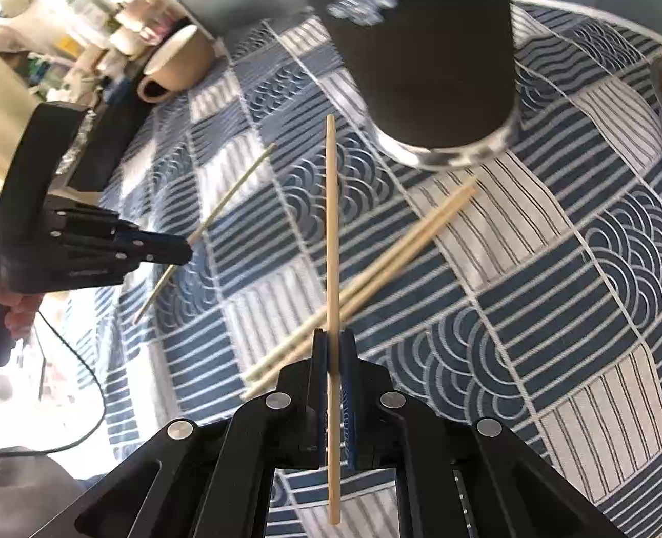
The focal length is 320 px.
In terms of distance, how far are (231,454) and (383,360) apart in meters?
0.117

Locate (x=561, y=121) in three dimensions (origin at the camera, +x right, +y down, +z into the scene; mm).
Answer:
(157, -98, 153)

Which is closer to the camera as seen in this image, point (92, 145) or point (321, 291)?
point (321, 291)

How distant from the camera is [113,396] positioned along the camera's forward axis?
0.245 metres

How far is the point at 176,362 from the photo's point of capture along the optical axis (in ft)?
0.725

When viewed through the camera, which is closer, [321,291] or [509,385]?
[509,385]

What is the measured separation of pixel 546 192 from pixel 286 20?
39.1 centimetres

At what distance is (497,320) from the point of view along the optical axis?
0.144 meters

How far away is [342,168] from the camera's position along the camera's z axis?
0.212 metres

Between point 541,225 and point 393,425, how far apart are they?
0.140 meters

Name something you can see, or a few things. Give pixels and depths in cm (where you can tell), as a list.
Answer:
- tan chopstick (331, 238): 13.3 cm
- black cable (93, 376)
- dark cylindrical holder (425, 48): 10.8 cm

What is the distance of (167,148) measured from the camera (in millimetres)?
330

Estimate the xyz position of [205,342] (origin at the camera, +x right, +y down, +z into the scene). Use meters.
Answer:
(-0.092, 0.055, 0.215)

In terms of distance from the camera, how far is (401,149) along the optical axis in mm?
191

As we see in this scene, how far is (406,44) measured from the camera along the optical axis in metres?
0.108

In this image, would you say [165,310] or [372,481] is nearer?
[372,481]

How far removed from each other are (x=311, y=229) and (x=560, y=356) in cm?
16.8

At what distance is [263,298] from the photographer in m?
0.205
